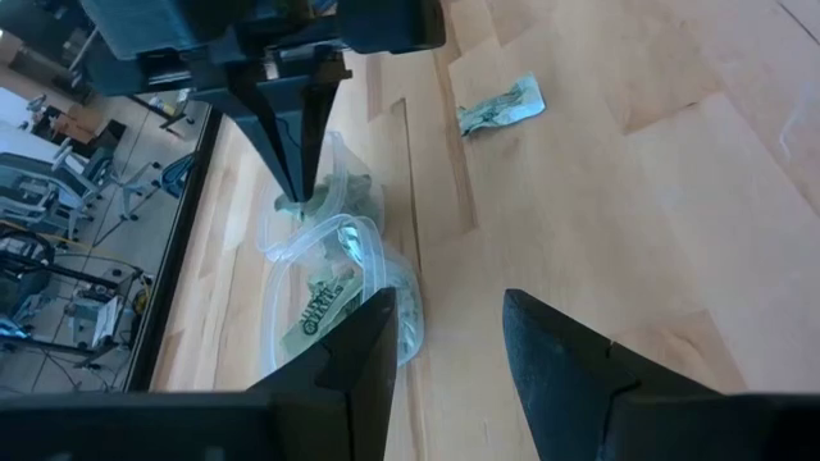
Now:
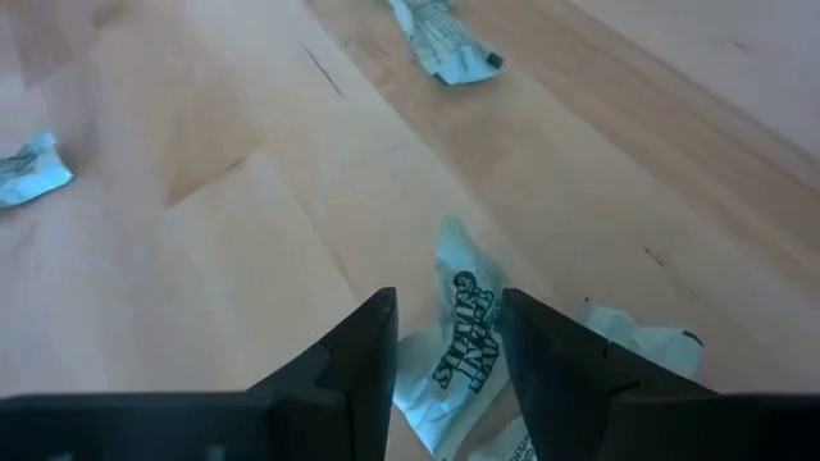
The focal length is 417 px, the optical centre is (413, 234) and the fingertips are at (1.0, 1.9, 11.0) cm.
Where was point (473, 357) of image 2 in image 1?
out of view
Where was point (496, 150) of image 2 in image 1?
out of view
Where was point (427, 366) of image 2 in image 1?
out of view
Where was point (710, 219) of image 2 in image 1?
out of view
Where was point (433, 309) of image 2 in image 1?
out of view
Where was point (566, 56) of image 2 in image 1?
out of view
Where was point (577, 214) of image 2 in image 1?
out of view
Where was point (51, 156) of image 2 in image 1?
[534, 93]
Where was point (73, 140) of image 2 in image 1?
[541, 82]
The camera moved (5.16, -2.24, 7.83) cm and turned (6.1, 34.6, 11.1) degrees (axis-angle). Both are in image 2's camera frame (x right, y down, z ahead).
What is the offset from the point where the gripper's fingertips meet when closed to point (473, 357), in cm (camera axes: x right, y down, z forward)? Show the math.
Same point in image 1: out of view, so can't triangulate
Estimated depth ≈ 10.0 cm
Right of the camera = (x - centre x) · depth / focal length = (473 - 413) · 10.0 / 417 = 1.4 cm
Down from the camera = (y - centre y) · depth / focal length = (357 - 234) · 10.0 / 417 = 2.9 cm
From the fingertips = (right, down, depth) - fingertips = (1.4, 2.9, 10.0) - (1.0, 1.9, 11.0) = (0.4, 1.0, -1.0) cm
Between the fingers? yes
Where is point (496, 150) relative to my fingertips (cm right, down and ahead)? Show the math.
Same point in image 1: out of view, so can't triangulate
Estimated depth ≈ 13.2 cm
Right of the camera = (x - centre x) · depth / focal length = (496 - 413) · 13.2 / 417 = 2.6 cm
Down from the camera = (y - centre y) · depth / focal length = (150 - 234) · 13.2 / 417 = -2.7 cm
From the fingertips = (right, down, depth) - fingertips = (2.6, -2.7, 13.2) - (1.0, 1.9, 11.0) = (1.6, -4.6, 2.2) cm
Between the fingers? no
